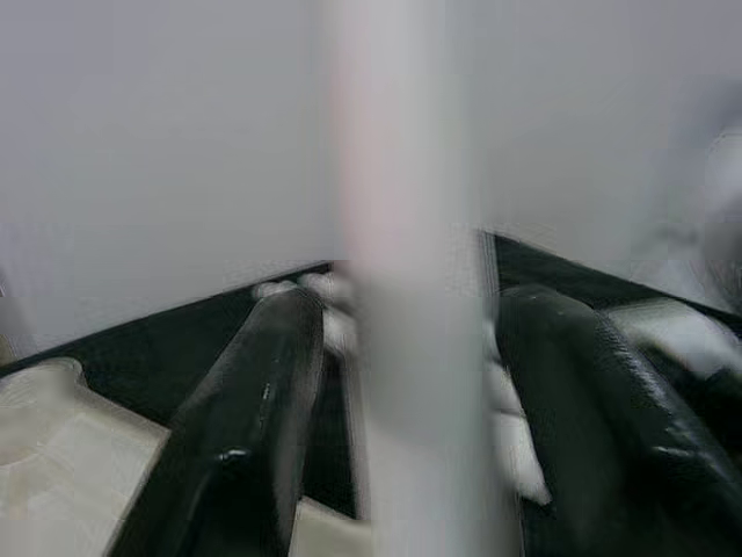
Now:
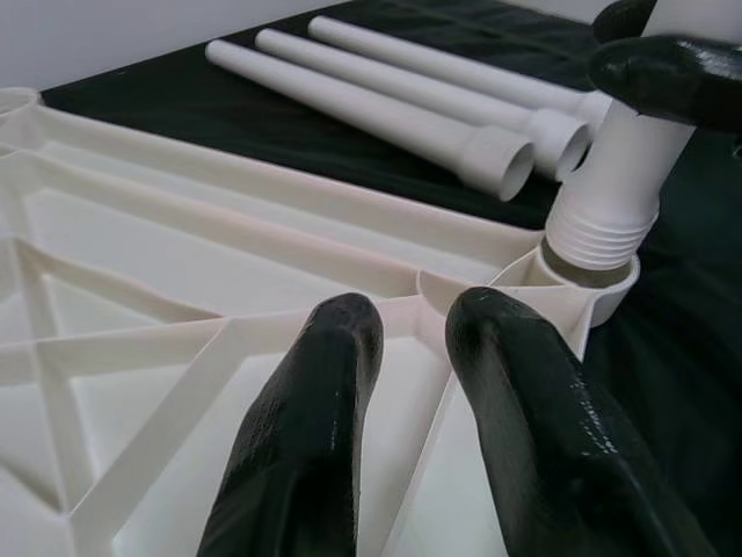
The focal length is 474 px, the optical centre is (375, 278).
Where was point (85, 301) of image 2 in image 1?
out of view
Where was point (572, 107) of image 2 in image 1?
hidden
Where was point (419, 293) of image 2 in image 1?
out of view
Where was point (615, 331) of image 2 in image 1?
out of view
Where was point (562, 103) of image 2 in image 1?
hidden
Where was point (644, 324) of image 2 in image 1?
out of view
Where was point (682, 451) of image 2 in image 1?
out of view
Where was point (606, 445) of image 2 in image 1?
on the gripper
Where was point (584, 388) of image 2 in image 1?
on the gripper
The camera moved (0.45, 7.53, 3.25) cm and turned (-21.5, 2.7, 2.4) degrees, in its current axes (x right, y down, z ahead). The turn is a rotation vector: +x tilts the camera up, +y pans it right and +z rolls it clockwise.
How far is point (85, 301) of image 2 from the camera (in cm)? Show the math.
Same point in image 1: out of view, so can't triangulate
Estimated depth: about 24.7 cm
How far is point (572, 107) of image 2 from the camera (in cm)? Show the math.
Same point in image 1: hidden, so can't triangulate
Estimated depth: about 36.8 cm
